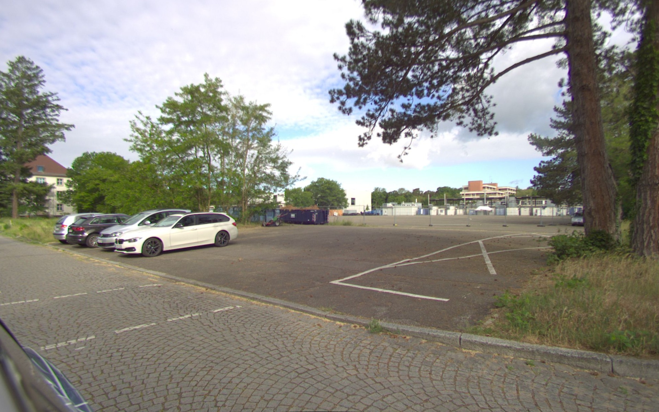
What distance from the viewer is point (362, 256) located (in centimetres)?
1053

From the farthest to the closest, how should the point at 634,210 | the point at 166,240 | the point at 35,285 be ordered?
the point at 166,240 > the point at 634,210 > the point at 35,285

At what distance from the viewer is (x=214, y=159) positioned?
2412 centimetres

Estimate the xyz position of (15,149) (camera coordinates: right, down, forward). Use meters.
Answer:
(-57.65, -10.11, 63.89)

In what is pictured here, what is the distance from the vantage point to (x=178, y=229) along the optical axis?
12.5m

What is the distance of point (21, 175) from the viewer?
64454 millimetres

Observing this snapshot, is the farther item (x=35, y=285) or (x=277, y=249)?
(x=277, y=249)

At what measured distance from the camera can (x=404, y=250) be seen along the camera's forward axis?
1161 centimetres

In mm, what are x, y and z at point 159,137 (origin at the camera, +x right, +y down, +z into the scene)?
(-10498, -4152, 21796)

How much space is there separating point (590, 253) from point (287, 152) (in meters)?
23.4

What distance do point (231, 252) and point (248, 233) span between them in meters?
8.70

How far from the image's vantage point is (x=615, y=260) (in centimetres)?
745

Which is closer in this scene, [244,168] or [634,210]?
[634,210]

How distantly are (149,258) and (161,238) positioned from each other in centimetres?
74

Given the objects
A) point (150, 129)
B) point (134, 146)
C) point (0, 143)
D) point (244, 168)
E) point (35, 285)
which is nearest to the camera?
point (35, 285)

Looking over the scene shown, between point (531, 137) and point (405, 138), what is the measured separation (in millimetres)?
37156

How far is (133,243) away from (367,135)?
864 centimetres

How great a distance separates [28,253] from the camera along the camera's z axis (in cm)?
1344

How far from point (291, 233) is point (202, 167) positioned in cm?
733

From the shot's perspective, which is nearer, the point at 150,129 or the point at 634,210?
the point at 634,210

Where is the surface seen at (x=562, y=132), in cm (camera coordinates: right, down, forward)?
(2986, -888, 4299)

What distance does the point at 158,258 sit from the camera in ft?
37.8

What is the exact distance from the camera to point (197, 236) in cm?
1309
